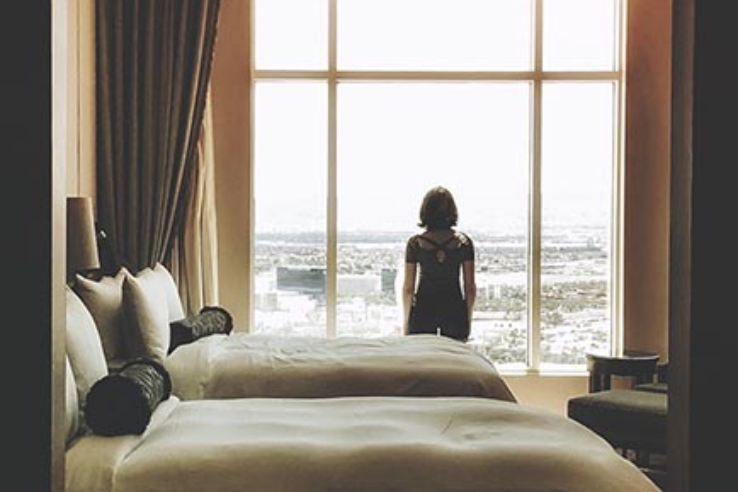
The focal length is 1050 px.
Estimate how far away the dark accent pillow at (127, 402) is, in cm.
311.3
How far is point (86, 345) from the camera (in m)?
3.367
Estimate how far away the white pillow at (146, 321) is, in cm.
425.8
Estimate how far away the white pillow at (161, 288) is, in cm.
536.3
